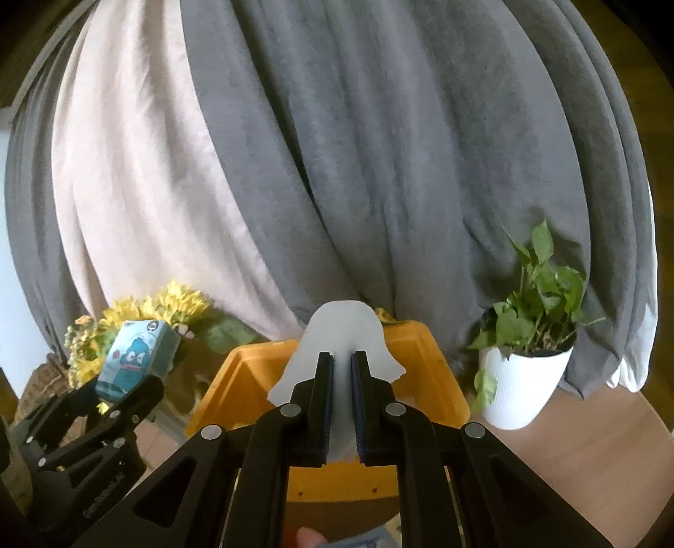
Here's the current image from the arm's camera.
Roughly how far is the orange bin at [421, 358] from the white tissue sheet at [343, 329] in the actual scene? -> 0.209 metres
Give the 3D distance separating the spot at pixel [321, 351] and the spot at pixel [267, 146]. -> 0.268 metres
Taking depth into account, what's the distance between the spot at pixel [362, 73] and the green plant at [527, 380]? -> 0.447 metres
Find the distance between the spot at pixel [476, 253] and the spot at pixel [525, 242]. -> 0.103 metres
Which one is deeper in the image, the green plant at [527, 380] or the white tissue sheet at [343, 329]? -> the green plant
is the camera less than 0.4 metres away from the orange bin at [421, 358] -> yes
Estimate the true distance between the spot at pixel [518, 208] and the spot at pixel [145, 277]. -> 0.603 metres
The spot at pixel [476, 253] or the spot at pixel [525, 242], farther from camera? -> the spot at pixel [476, 253]
